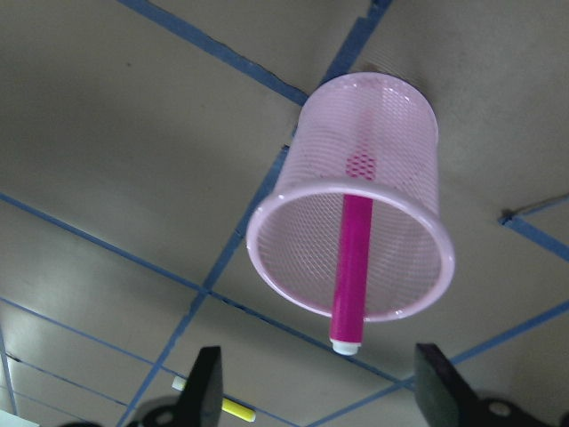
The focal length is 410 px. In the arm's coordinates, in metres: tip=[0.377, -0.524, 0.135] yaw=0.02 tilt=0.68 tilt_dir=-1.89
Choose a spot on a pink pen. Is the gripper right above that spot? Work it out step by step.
Pink pen: pixel (355, 268)
Going straight down, the gripper lands at: (332, 296)
Error right in the image ≈ 0.007 m
Error up in the image ≈ 0.009 m
Image right, in the arm's axes = (cos(yaw), sin(yaw)) = (cos(0.02), sin(0.02)) = (1.000, 0.020)
Image up, in the arm's axes = (-sin(yaw), cos(yaw)) = (-0.020, 1.000)
Move = error right × image right + error up × image up = 0.007 × (1.000, 0.020) + 0.009 × (-0.020, 1.000) = (0.007, 0.009) m
Goal = tip + move = (0.377, -0.524) + (0.007, 0.009) = (0.384, -0.515) m
Length of the move = √(0.007² + 0.009²) = 0.011 m
Lined up (within 0.02 m)? 0.011 < 0.02, so yes
